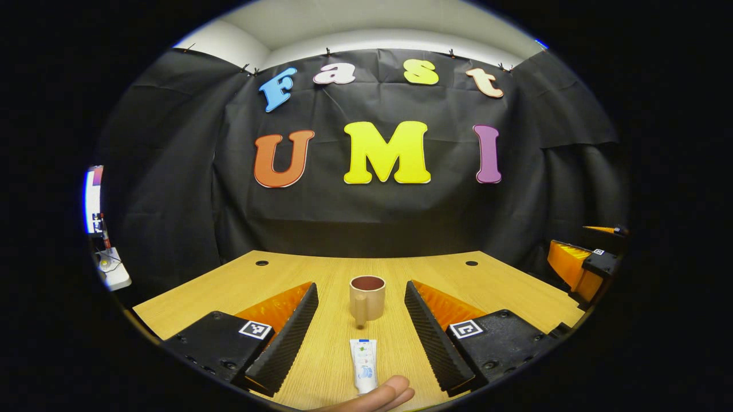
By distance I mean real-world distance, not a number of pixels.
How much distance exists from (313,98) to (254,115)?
31.6 centimetres

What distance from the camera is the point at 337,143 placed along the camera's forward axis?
0.681 meters

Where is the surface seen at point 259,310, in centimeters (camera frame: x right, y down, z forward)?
(-6.7, 7.1, 8.6)

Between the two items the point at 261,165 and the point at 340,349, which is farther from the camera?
the point at 261,165

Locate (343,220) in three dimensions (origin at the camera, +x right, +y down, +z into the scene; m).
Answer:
(-0.078, 0.038, 0.686)

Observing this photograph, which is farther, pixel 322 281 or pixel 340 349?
pixel 322 281

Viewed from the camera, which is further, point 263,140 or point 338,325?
point 263,140

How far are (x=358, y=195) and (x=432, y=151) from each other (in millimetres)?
359

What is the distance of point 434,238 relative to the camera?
27.53 inches

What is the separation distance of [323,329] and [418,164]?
671 millimetres

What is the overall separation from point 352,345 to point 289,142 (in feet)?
2.665

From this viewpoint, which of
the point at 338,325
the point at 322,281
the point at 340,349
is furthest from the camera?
the point at 322,281

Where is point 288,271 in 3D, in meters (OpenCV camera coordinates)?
(-0.258, 0.230, 0.552)

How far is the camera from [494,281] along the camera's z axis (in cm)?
42.4

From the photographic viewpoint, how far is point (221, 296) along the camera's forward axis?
0.317 meters

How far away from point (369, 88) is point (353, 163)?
0.429 meters

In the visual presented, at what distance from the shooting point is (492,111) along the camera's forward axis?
62.7 cm

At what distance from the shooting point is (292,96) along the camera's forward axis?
67.1 centimetres

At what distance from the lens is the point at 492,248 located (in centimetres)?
66.2

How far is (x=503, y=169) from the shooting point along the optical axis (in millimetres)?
632

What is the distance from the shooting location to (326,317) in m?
0.329

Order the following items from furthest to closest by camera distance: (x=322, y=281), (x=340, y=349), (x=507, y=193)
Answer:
(x=507, y=193) > (x=322, y=281) > (x=340, y=349)

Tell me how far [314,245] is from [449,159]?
2.230 ft
